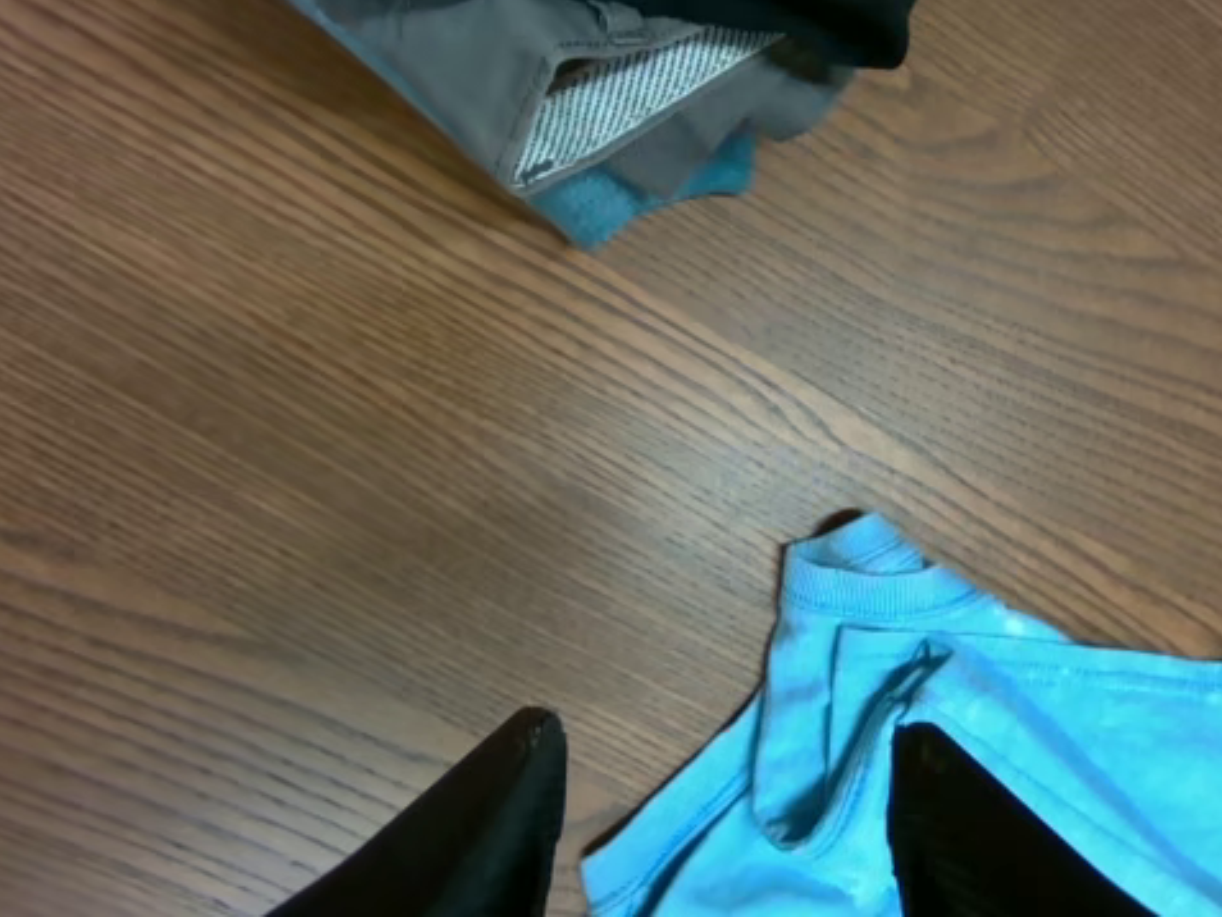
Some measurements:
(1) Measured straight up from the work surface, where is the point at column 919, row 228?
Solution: Around 0.0 centimeters
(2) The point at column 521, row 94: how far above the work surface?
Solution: Around 11.1 centimeters
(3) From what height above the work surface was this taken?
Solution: Around 29.0 centimeters
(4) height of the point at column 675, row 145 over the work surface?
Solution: Around 7.4 centimeters
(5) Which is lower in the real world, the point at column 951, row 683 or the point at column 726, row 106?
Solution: The point at column 951, row 683
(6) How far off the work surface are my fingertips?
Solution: Around 19.7 centimeters
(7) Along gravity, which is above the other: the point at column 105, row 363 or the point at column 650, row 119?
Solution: The point at column 650, row 119
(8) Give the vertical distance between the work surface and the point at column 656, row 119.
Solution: Around 8.4 centimeters
